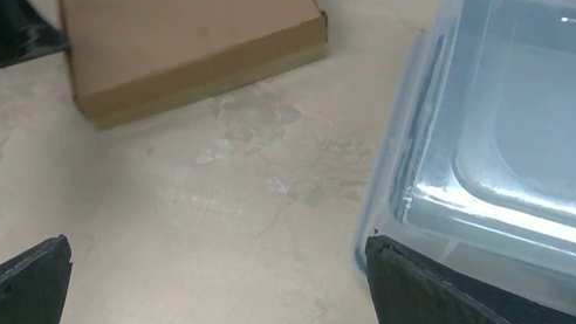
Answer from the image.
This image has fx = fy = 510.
### Could you work out how far sideways the hand has to go to line up with the box seen at (192, 16)? Use inches.
left: 1.2

### How far must the jaws travel forward to reach the level of the box seen at (192, 16)? Use inches. Number only.
14.5

